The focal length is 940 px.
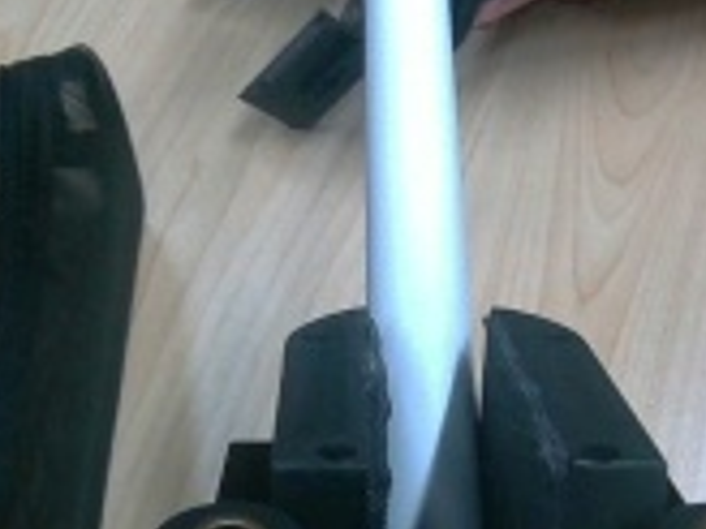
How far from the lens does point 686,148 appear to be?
30.0 centimetres

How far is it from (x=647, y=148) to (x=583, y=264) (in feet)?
0.168

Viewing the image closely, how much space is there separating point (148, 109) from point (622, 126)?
0.156 m

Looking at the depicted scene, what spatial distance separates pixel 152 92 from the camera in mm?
326

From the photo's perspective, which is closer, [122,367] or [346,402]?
[346,402]

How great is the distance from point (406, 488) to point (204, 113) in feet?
0.794

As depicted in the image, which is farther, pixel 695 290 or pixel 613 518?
pixel 695 290

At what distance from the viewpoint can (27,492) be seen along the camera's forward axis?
0.181m

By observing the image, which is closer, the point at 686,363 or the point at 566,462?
the point at 566,462

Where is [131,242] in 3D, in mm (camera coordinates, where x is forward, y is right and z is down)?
(265, -62, -6)

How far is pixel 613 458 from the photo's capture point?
0.076m

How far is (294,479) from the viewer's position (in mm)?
76

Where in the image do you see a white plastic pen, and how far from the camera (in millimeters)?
(411, 169), 113 millimeters

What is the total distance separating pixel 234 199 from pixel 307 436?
220 mm

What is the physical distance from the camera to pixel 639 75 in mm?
320

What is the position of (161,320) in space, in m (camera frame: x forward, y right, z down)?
(0.270, -0.055, 0.017)

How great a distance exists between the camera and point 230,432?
248 mm

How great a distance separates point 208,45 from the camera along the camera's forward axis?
13.33 inches
